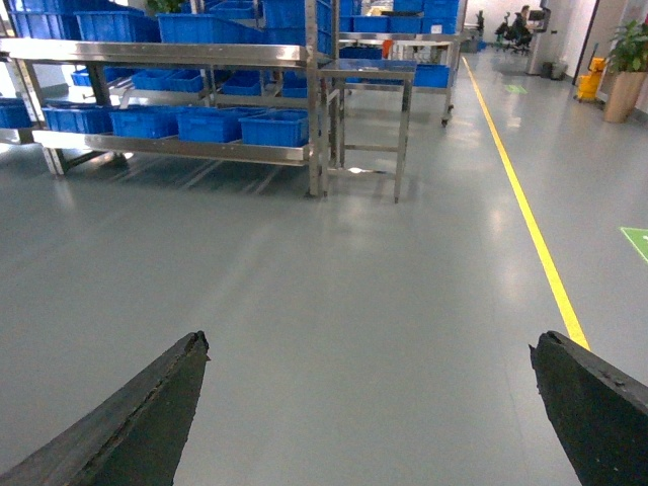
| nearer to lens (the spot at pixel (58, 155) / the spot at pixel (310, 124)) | the spot at pixel (310, 124) |
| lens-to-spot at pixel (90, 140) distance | 2.61m |
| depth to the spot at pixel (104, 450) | 0.06m |
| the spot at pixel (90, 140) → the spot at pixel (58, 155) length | 0.48m |
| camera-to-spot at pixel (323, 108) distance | 2.38m |
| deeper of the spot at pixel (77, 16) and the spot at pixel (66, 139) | the spot at pixel (66, 139) |
